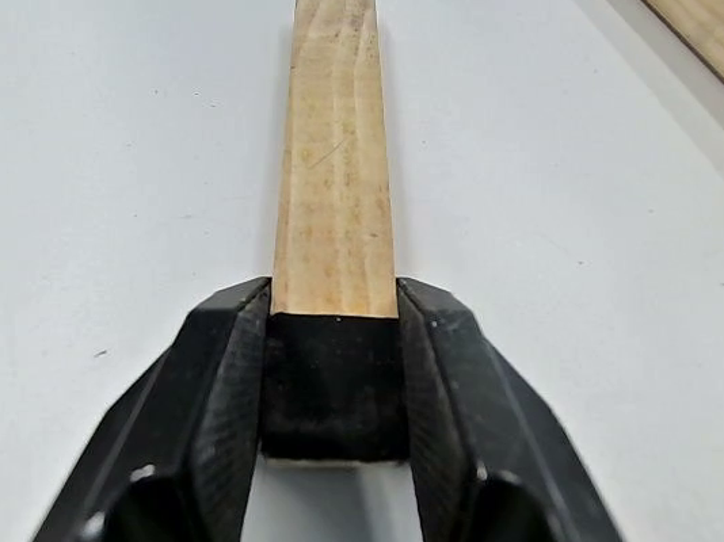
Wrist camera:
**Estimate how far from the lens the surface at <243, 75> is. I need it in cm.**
About 14.6 cm.

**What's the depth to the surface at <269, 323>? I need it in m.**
About 0.086 m.

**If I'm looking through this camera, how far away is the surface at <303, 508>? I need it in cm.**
About 8.6 cm.

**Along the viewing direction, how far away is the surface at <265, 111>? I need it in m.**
About 0.138 m.

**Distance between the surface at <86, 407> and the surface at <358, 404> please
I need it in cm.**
About 6.2 cm.

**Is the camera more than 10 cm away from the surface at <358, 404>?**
Nope.

